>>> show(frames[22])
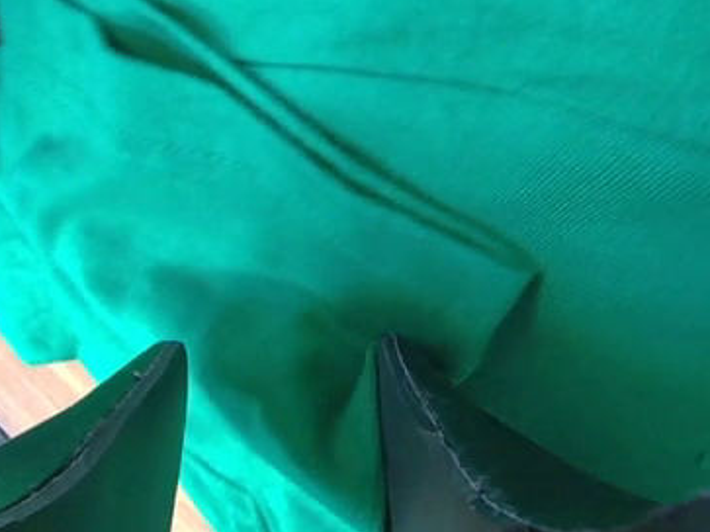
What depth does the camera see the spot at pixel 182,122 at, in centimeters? 15.1
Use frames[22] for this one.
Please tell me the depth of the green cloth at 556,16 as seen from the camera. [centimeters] 9.7
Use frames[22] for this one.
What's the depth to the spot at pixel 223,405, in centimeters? 16.7
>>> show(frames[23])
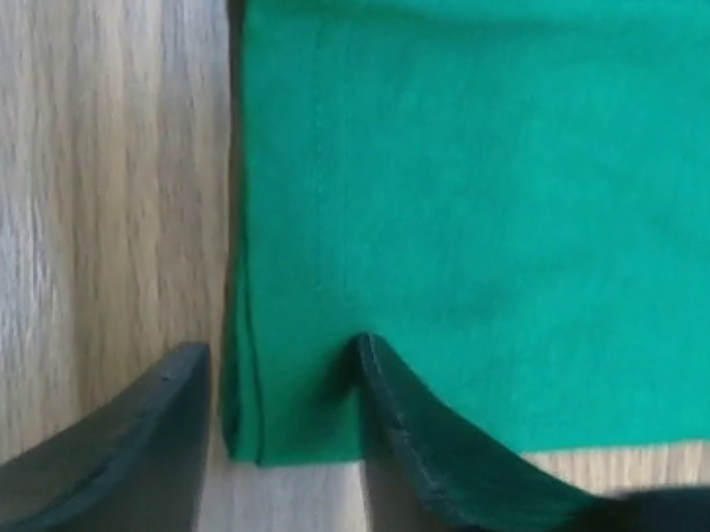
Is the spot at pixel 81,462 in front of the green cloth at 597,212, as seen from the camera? Yes
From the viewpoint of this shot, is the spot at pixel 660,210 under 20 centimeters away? Yes
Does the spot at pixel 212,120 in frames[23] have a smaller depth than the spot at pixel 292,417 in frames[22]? Yes
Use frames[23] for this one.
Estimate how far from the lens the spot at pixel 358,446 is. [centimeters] 15.2
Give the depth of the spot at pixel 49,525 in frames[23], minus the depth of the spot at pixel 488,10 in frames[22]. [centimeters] -4.0
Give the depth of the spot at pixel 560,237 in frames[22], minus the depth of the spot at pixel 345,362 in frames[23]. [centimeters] -3.5
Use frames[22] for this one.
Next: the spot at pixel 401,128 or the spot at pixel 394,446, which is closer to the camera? spot at pixel 394,446
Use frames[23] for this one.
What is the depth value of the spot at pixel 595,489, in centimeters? 18.3
